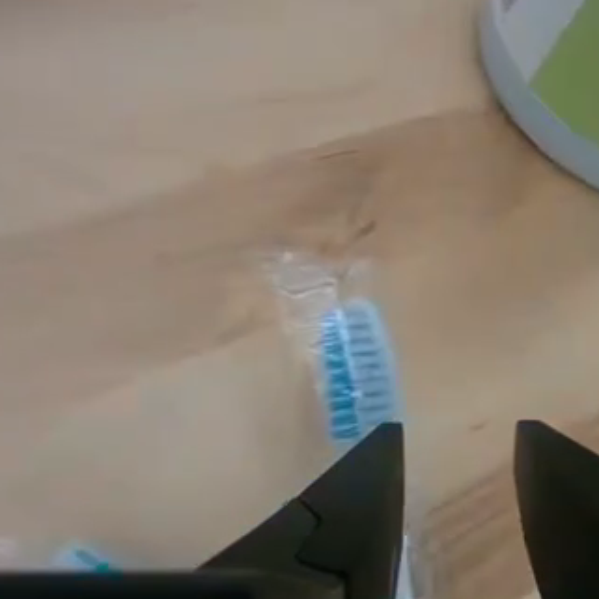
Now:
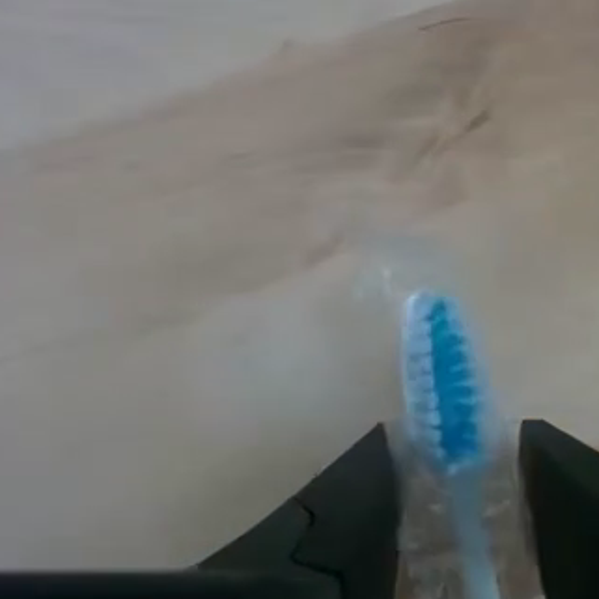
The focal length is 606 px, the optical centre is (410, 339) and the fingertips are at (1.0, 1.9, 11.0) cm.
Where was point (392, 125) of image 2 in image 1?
[294, 232]
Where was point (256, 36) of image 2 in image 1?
[189, 160]
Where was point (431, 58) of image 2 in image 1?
[327, 181]
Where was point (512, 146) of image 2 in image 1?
[395, 249]
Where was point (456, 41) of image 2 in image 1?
[348, 169]
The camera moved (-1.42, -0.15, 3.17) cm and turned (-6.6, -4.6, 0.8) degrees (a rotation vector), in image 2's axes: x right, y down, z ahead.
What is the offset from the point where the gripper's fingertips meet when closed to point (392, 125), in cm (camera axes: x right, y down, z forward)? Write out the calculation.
Same point in image 1: (294, 232)
Lens distortion: small
Without the rotation = (294, 232) rotated by (6.6, 4.6, -0.8) degrees = (339, 161)
Parallax in x = 339 − 392 = -53 px
Pixels from centre = 339 − 410 = -71 px
Depth = (focal length × move right − pixels from centre × move ahead) ÷ parallax = (606 × (-1.42) − (-71) × 3.17) ÷ (-53) = (-860.52 − (-225.07)) ÷ (-53) = -635.45 ÷ (-53) = 12.0 cm
Right of the camera = (x − centre x) × depth ÷ focal length = (392 − 410) × 12.0 ÷ 606 = -0.4 cm
Down from the camera = (y − centre y) × depth ÷ focal length = (125 − 339) × 12.0 ÷ 606 = -4.2 cm
Offset = (right, down, depth) − fingertips = (-0.4, -4.2, 12.0) − (1.0, 1.9, 11.0) = (-1.4, -6.1, 1.0) cm
Between the fingers? no
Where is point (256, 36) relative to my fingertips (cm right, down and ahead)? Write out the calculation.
Same point in image 1: (189, 160)
Lens distortion: small
Without the rotation = (189, 160) rotated by (6.6, 4.6, -0.8) degrees = (232, 90)
Parallax in y = 90 − 36 = 54 px
Pixels from centre = 90 − 339 = -249 px
Depth = (focal length × move down − pixels from centre × move ahead) ÷ parallax = (606 × (-0.15) − (-249) × 3.17) ÷ 54 = (-90.9 − (-789.33)) ÷ 54 = 698.43 ÷ 54 = 12.9 cm
Right of the camera = (x − centre x) × depth ÷ focal length = (256 − 410) × 12.9 ÷ 606 = -3.3 cm
Down from the camera = (y − centre y) × depth ÷ focal length = (36 − 339) × 12.9 ÷ 606 = -6.5 cm
Offset = (right, down, depth) − fingertips = (-3.3, -6.5, 12.9) − (1.0, 1.9, 11.0) = (-4.3, -8.4, 1.9) cm
Between the fingers? no
